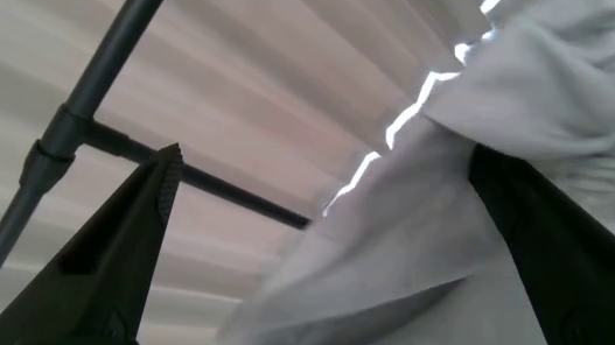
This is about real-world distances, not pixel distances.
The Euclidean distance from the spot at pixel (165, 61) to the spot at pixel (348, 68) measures 1.9 ft.
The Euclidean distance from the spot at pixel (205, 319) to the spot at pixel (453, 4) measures 4.8 ft.
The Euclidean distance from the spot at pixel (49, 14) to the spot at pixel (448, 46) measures 4.0 ft.
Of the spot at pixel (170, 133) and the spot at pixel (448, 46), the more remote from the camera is the spot at pixel (448, 46).
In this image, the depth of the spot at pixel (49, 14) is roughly 2.7 ft.
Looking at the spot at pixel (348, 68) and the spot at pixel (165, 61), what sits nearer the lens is the spot at pixel (165, 61).
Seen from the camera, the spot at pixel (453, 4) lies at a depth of 4.1 ft.
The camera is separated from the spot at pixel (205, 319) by 4.8 ft.
